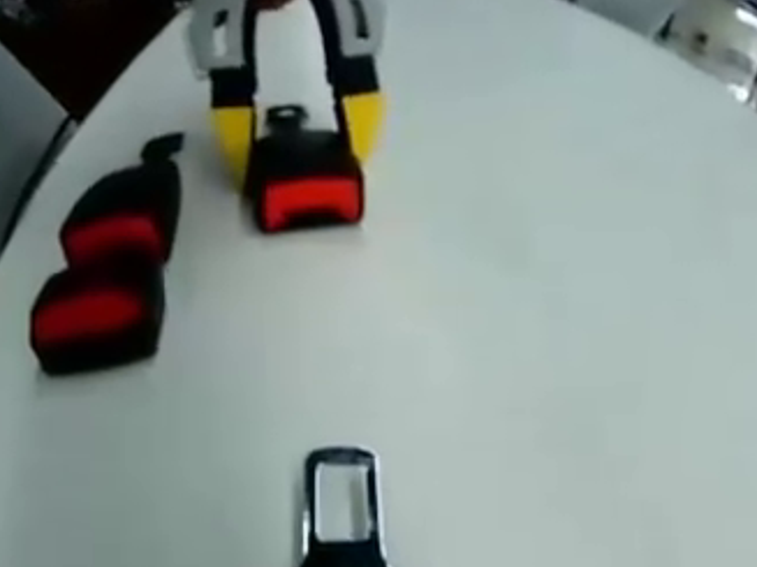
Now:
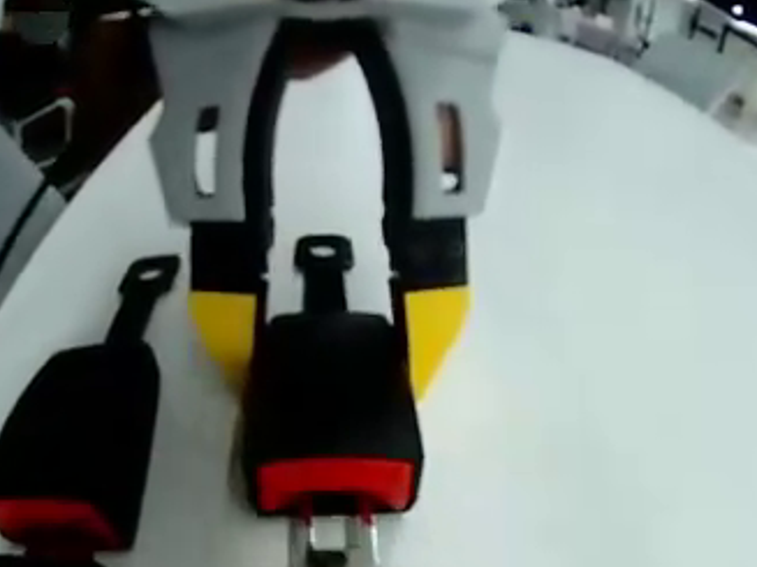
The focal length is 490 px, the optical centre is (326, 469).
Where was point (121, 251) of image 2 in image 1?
[138, 134]
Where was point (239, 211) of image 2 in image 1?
[241, 61]
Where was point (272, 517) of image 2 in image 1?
[267, 236]
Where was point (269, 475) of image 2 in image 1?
[264, 195]
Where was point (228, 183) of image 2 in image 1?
[234, 48]
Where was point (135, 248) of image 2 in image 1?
[149, 132]
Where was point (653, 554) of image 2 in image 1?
[553, 256]
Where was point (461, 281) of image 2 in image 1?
[374, 87]
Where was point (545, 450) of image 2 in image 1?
[457, 202]
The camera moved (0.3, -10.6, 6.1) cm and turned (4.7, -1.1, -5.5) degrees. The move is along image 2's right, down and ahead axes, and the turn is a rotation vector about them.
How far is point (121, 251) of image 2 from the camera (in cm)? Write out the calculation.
In image 1: (138, 134)
Lens distortion: too large to triangulate
Depth ≈ 23.6 cm
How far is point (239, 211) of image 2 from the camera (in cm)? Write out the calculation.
In image 1: (241, 61)
Lens distortion: too large to triangulate
Depth ≈ 12.4 cm
